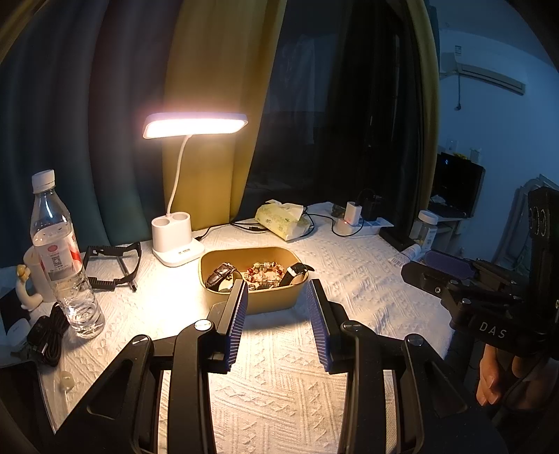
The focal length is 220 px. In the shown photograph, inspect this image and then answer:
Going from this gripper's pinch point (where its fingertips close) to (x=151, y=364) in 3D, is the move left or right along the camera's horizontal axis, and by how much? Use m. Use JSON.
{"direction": "left", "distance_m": 0.047}

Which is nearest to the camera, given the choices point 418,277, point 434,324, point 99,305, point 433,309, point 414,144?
point 418,277

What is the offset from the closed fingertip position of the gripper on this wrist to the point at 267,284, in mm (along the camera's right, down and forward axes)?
(-16, 59, 226)

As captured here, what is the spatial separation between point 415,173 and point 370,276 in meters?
0.81

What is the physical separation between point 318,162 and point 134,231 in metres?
0.76

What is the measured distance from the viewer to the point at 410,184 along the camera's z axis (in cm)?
94.6

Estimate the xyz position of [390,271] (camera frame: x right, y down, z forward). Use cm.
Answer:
(26.4, 9.9, 44.2)

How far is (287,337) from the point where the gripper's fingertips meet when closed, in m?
0.19

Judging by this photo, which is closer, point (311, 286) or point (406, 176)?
point (311, 286)

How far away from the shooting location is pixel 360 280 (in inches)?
15.66

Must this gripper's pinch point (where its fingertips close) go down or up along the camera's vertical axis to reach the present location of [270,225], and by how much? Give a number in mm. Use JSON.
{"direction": "up", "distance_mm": 43}

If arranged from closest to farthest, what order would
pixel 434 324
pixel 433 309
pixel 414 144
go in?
pixel 434 324, pixel 433 309, pixel 414 144

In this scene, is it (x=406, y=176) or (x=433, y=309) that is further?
(x=406, y=176)

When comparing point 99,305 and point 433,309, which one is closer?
point 99,305

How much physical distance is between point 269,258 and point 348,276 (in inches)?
6.64

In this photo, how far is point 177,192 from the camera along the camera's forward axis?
1.479 ft

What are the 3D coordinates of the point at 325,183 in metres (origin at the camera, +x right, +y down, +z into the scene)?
(0.215, -0.199, 0.928)

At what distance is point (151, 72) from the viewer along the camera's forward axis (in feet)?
0.96

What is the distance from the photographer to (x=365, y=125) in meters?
1.00

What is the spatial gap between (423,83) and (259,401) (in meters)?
1.30

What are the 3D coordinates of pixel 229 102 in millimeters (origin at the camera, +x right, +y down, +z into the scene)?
(-102, -270, 397)

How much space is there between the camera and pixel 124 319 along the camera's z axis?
241 millimetres

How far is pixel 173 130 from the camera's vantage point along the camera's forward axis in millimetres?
237

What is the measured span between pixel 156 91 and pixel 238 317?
0.46 m

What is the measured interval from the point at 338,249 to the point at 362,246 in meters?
0.08

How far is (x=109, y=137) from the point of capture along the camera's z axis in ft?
0.97

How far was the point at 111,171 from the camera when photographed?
0.33 meters
